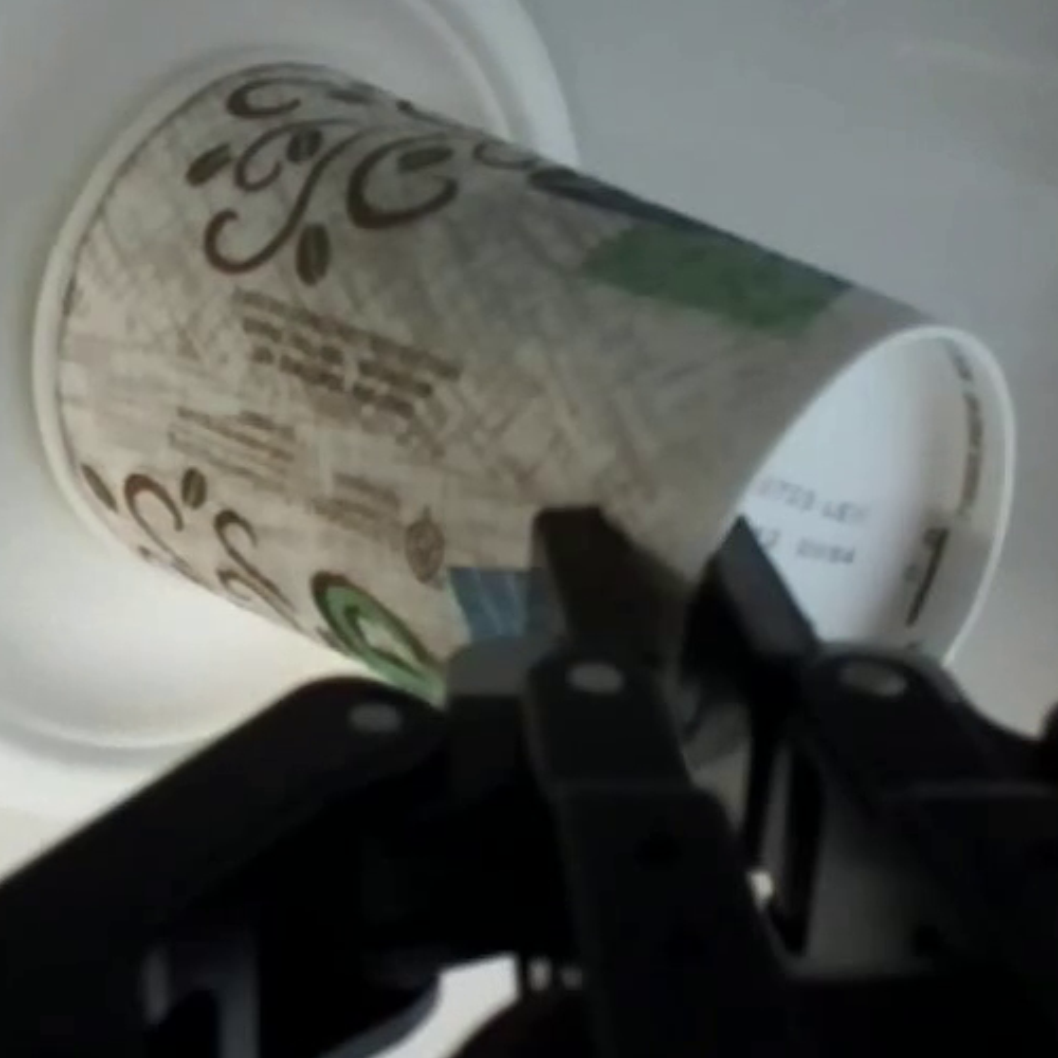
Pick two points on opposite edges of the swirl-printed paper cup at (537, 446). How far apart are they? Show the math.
Real span ≈ 13.2 cm
Endpoints: (58, 248), (966, 623)
Span in pixels = √((966 - 58)² + (623 - 248)²) = 982 px
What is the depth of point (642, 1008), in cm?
8.2
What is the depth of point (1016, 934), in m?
0.090
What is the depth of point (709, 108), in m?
0.287
